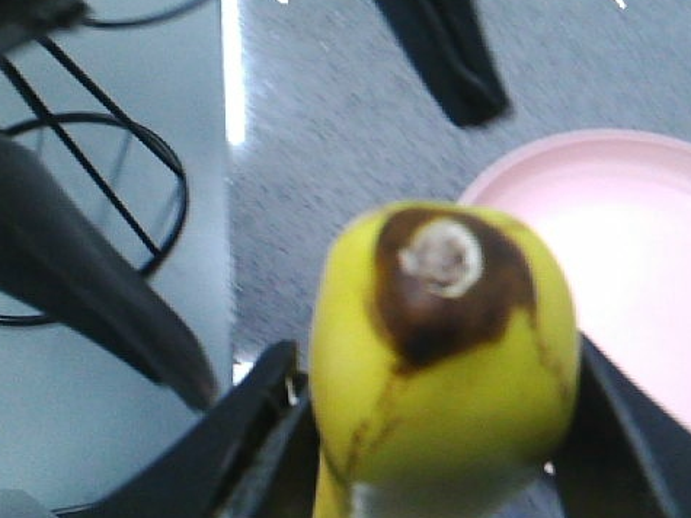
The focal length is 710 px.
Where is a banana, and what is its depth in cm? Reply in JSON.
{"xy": [445, 345], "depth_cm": 8.4}
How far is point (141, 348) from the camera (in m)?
0.149
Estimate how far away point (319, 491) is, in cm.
8.4
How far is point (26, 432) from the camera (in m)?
1.152
